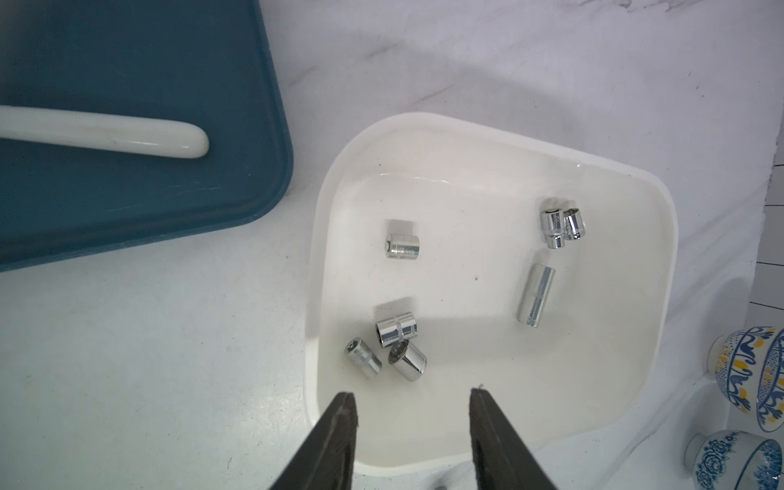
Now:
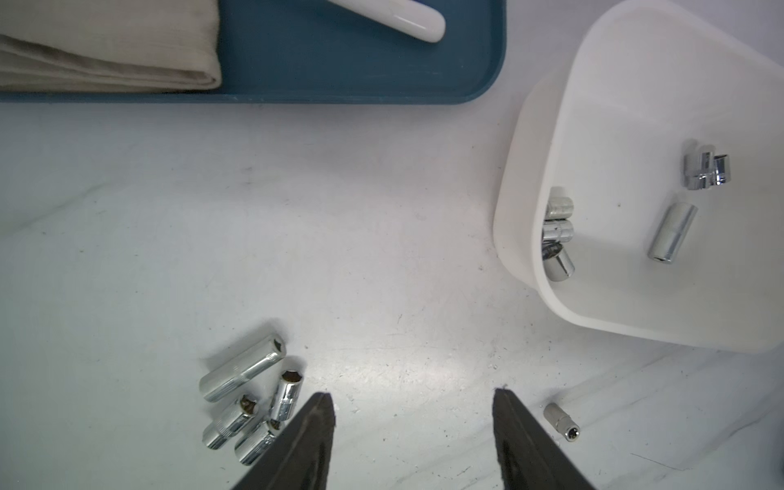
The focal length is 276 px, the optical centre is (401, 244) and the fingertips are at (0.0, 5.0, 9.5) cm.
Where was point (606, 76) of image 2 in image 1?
[425, 161]
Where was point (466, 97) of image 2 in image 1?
[253, 215]
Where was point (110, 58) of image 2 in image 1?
out of view
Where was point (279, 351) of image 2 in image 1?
out of view
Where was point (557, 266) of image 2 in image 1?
[406, 365]
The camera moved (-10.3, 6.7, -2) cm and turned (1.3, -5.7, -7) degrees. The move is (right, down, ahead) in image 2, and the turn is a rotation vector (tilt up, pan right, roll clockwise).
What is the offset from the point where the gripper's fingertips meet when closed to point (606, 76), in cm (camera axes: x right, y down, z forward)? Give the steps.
Match in image 1: (425, 161)
Lens distortion: small
With the camera's turn undone = (425, 161) rotated by (-1.3, 5.7, 7) degrees = (462, 172)
Disparity in x = 462 − 606 = -144 px
Pixels from centre = 462 − 401 = 61 px
Depth = (focal length × move right − pixels from centre × move ahead) / disparity = (276 × (-10.3) − 61 × (-2)) / (-144) = (-2842.8 − (-122)) / (-144) = -2720.8 / (-144) = 18.9 cm
Right of the camera ≈ 14.1 cm
Down from the camera ≈ -10.9 cm
Offset = (right, down, depth) − fingertips = (14.1, -10.9, 18.9) − (0.0, 5.0, 9.5) = (14.1, -15.9, 9.4) cm
Would the fingertips close on that exact spot? no
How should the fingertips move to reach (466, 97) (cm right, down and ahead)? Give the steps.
Match in image 1: (253, 215)
Lens distortion: small
With the camera's turn undone = (253, 215) rotated by (-1.3, 5.7, 7) degrees = (291, 207)
Disparity in x = 291 − 466 = -175 px
Pixels from centre = 291 − 401 = -110 px
Depth = (focal length × move right − pixels from centre × move ahead) / disparity = (276 × (-10.3) − (-110) × (-2)) / (-175) = (-2842.8 − 220) / (-175) = -3062.8 / (-175) = 17.5 cm
Right of the camera ≈ 4.1 cm
Down from the camera ≈ -8.8 cm
Offset = (right, down, depth) − fingertips = (4.1, -8.8, 17.5) − (0.0, 5.0, 9.5) = (4.1, -13.8, 8.0) cm
Would the fingertips close on that exact spot? no
